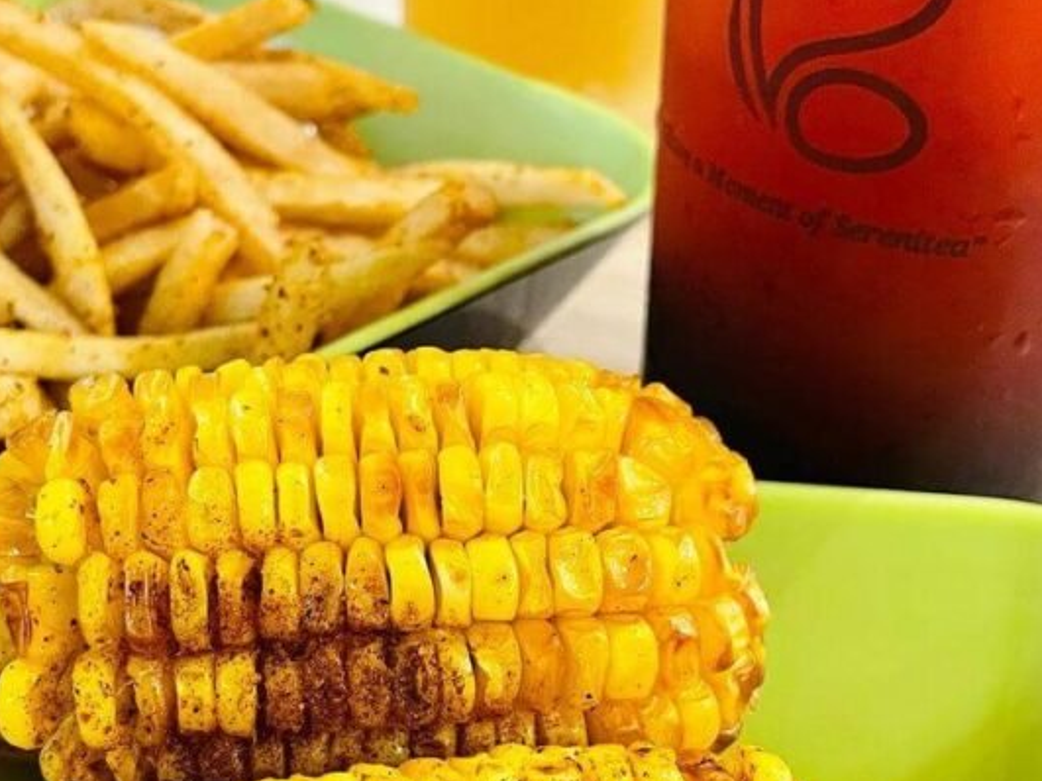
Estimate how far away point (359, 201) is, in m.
0.37
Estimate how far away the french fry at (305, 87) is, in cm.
39.7
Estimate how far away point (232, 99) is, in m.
0.38
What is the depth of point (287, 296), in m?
0.32
